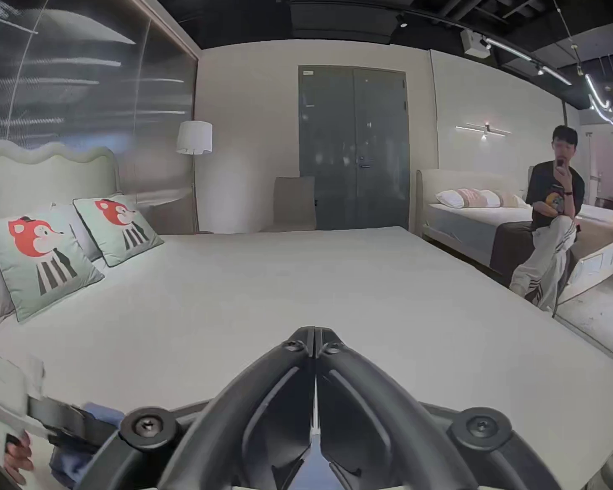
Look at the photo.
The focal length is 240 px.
Please determine whether the spot at column 212, row 55 is closer to the camera than the spot at column 406, row 349. Write 1 for yes and 0 for no. -> 0
What's the distance to the spot at column 300, row 186 from the camera position? -> 2.07 m
Compute the norm of the vector from the spot at column 259, row 181 to the spot at column 374, row 61. -> 2.22 m
Please report the distance between the lens and the spot at column 340, row 268. -> 0.82 m
Give the depth of the spot at column 259, row 181 relative to the camera. -> 2.84 m
Estimate how far from the lens the spot at column 374, row 61 is. -> 2.42 m
Quick one: depth of the spot at column 388, row 76? -> 2.47 m
